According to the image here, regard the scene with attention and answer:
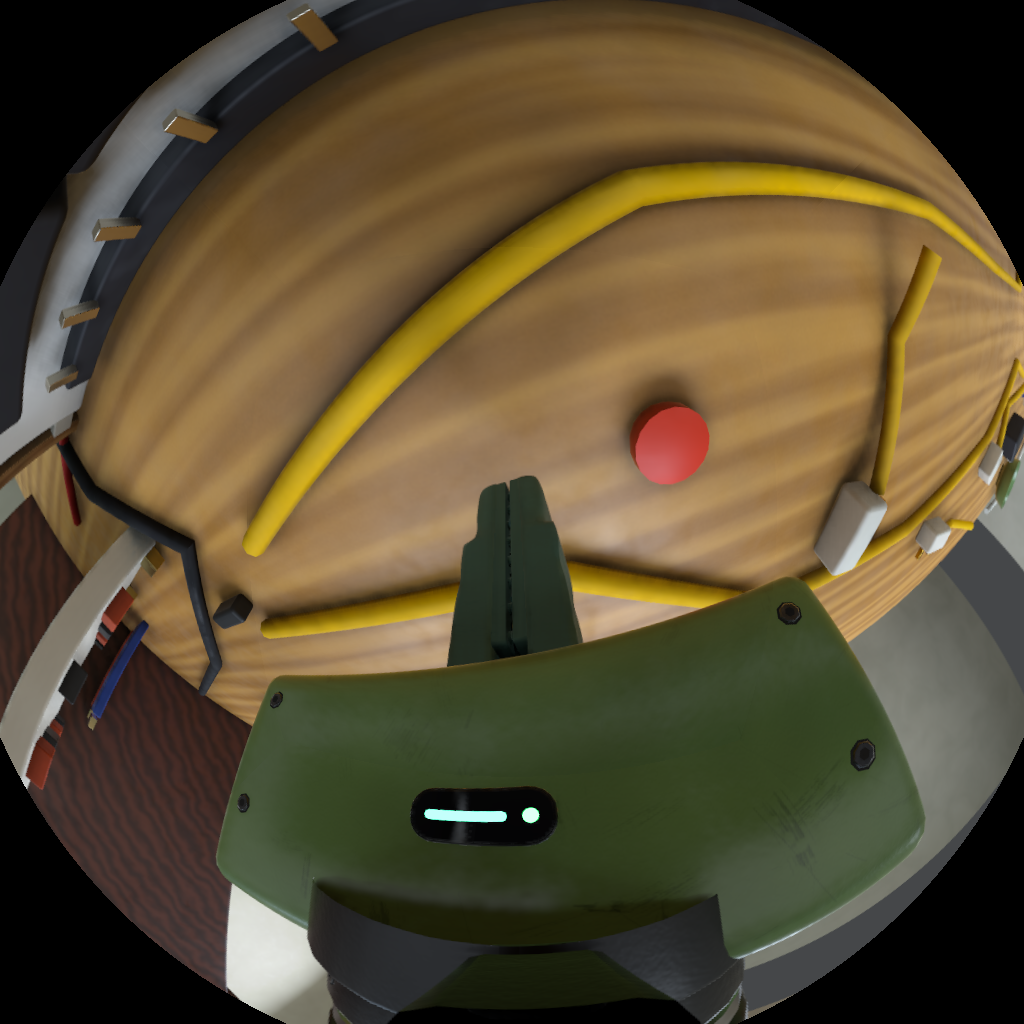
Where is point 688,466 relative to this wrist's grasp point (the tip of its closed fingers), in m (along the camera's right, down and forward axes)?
(0.083, -0.008, 0.000)

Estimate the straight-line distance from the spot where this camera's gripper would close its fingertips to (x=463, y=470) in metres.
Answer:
0.031

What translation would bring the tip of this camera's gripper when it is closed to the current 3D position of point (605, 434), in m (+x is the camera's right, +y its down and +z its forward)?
(0.043, -0.024, 0.008)

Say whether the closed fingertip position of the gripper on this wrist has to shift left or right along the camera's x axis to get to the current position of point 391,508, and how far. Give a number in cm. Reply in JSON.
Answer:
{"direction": "left", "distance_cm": 6.6}

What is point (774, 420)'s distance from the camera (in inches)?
5.78

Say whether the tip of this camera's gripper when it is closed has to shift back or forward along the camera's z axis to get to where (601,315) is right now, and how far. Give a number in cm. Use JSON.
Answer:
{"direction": "back", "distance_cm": 2.4}

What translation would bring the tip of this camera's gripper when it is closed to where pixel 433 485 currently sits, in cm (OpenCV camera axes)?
(-4.1, 0.0, 2.1)

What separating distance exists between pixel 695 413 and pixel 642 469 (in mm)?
37

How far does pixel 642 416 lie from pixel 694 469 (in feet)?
0.126

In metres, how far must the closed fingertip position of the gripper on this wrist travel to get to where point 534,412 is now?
0.033

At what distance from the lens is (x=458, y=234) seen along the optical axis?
0.332 feet

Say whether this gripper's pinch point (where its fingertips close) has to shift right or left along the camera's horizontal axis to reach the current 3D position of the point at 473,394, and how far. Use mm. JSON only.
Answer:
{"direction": "left", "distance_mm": 18}

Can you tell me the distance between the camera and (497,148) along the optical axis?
7.8 centimetres

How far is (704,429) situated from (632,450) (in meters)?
0.037

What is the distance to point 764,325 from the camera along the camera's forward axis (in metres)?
0.118

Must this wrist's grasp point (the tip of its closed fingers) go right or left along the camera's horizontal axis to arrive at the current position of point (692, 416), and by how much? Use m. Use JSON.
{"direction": "right", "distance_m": 0.080}

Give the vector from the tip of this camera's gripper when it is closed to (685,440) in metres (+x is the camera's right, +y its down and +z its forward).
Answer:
(0.078, -0.019, -0.009)

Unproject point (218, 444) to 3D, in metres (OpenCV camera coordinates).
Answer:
(-0.174, -0.040, 0.144)

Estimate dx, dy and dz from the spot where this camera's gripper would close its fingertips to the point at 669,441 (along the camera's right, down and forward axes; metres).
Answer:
(0.069, -0.018, -0.008)

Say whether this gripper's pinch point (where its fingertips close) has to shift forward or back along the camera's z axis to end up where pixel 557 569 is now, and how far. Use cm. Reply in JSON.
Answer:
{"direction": "back", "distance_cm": 6.7}
